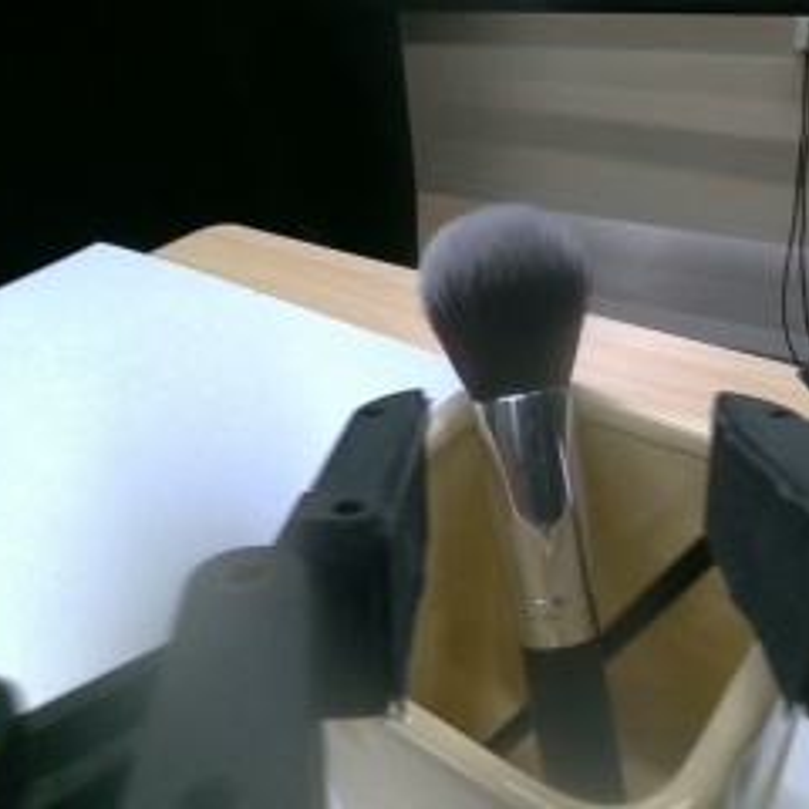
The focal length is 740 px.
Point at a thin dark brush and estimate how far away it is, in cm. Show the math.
Position in the image: (503, 261)
Opposite edges: (505, 207), (505, 392)
Apparent span = 392 - 207 = 185 px
Real span ≈ 3.7 cm
Distance = focal length · real span / apparent span = 740 · 3.7 / 185 = 14.8 cm
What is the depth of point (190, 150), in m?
1.323
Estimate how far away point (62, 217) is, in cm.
116.6
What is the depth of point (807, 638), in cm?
7.4
